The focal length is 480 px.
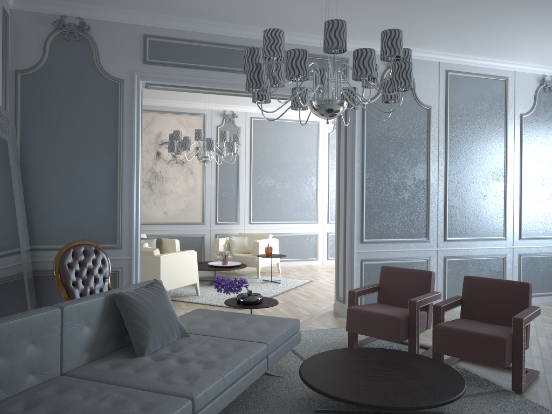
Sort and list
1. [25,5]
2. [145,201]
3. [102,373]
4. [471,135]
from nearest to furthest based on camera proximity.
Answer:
[102,373], [25,5], [471,135], [145,201]

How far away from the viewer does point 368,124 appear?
190 inches

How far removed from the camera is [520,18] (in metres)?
4.07

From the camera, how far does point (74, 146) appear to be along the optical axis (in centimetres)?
394

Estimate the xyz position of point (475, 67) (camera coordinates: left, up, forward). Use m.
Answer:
(-2.19, 1.44, 5.25)

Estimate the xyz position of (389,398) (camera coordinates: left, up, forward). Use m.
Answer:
(-0.54, -0.95, 2.27)

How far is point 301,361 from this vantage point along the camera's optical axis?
344 centimetres

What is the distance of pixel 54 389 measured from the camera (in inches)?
79.1

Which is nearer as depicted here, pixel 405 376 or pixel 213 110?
pixel 405 376

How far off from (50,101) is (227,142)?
3.17 meters

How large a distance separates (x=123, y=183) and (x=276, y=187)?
177 inches

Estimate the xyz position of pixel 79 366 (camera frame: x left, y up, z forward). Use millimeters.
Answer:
(943, -804, 2294)

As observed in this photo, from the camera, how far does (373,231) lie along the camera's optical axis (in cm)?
484

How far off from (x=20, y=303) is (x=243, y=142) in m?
5.31

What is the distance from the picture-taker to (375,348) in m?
3.03

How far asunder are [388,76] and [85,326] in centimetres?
199

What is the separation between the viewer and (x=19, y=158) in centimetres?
380

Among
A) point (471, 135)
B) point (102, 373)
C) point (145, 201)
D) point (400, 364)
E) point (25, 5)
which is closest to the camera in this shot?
point (102, 373)

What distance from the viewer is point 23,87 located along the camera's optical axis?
3.82 metres

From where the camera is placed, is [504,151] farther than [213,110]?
No

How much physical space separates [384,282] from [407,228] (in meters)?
1.18

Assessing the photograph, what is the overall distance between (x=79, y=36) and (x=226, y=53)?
48.9 inches

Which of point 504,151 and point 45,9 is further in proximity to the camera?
point 504,151
